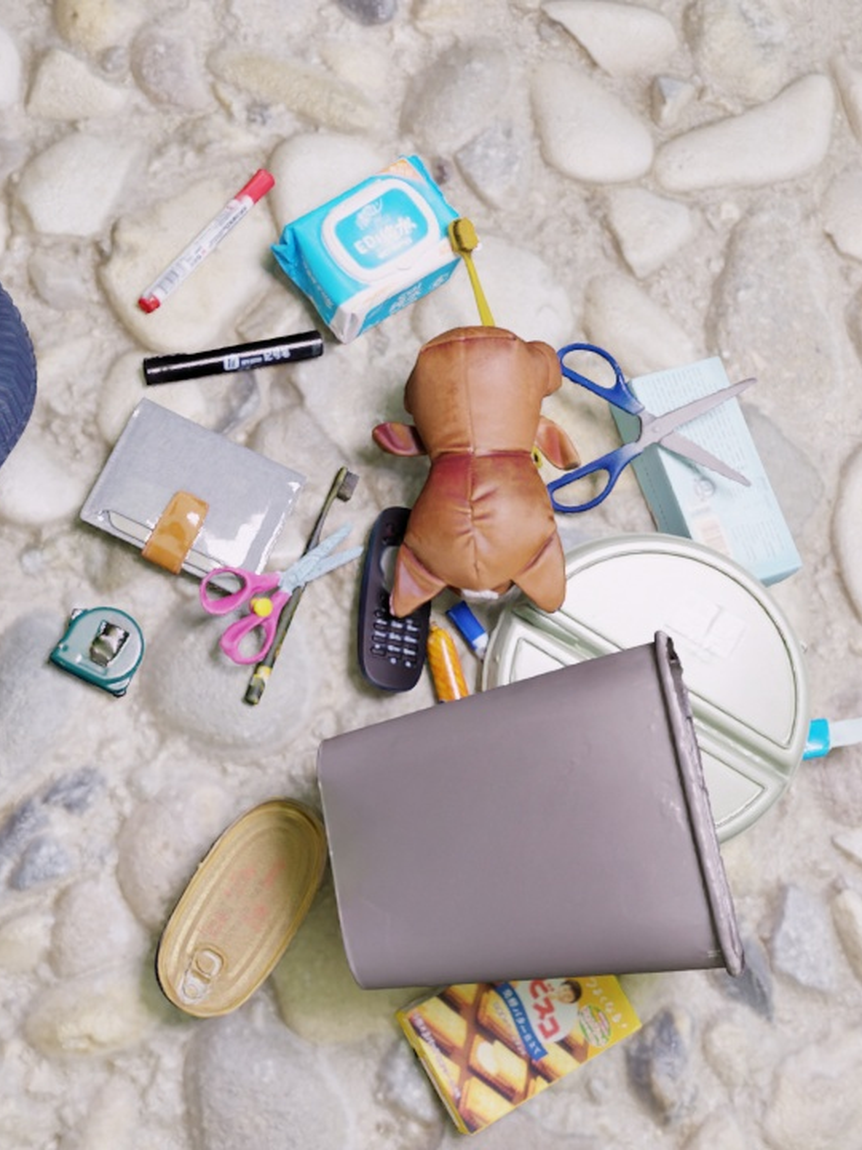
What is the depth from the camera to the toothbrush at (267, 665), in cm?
102.1
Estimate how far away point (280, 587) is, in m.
0.99
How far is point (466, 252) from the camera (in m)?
1.05
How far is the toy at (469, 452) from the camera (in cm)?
100.9
